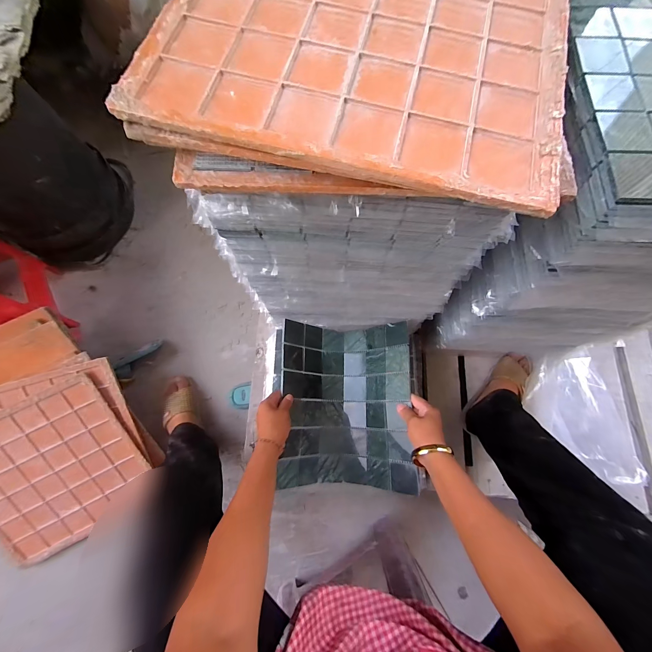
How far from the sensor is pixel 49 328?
62.4 cm

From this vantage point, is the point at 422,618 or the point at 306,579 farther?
the point at 306,579

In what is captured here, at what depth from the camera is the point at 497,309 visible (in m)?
0.440

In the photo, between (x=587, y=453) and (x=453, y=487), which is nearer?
(x=453, y=487)

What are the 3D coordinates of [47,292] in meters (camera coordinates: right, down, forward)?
(-0.711, -0.086, 0.743)

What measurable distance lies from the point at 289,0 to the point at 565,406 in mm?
886

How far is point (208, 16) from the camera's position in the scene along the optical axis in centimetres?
25.0

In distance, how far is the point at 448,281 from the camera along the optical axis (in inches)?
16.16

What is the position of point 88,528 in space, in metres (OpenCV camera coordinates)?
(-0.559, 0.474, 0.684)

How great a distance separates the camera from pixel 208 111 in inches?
8.90

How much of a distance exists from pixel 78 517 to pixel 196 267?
0.683 meters

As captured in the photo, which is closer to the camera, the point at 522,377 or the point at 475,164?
the point at 475,164

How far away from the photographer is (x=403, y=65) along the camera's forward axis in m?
0.240

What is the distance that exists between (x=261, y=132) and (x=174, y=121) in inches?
2.61

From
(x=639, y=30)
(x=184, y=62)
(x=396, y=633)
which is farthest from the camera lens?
(x=396, y=633)

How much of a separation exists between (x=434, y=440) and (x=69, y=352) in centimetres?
78.7

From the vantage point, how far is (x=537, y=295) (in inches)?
14.94

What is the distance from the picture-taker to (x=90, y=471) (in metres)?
0.673

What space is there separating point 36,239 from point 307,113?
894 millimetres

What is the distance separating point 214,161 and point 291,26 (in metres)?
0.135

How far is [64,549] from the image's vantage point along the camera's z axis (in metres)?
0.667

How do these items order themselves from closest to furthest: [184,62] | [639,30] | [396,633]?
[184,62] < [639,30] < [396,633]

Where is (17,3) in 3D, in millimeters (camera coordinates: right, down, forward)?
(-511, -535, 482)
